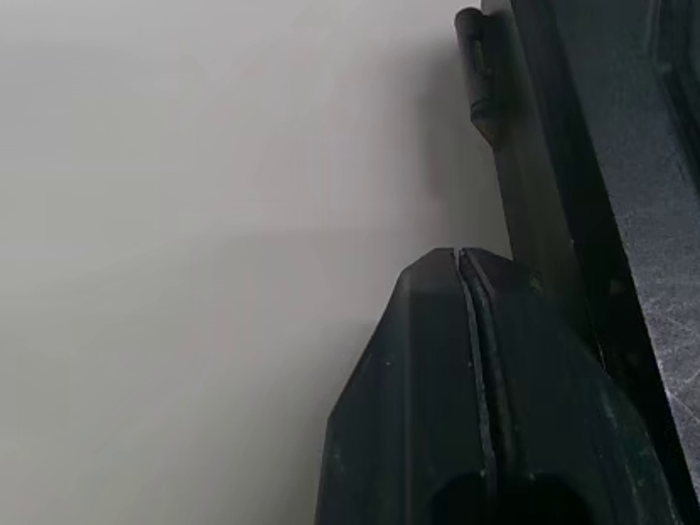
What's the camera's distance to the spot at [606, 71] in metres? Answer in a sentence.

The spot at [606, 71] has a depth from the camera of 0.098 m.

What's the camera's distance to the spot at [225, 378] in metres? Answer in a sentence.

The spot at [225, 378] has a depth from the camera of 0.103 m.

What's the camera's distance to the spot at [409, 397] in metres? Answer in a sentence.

The spot at [409, 397] has a depth from the camera of 0.061 m.

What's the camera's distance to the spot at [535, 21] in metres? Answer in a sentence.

The spot at [535, 21] has a depth from the camera of 0.108 m.

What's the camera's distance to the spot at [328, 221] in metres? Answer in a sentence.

The spot at [328, 221] has a depth from the camera of 0.118 m.

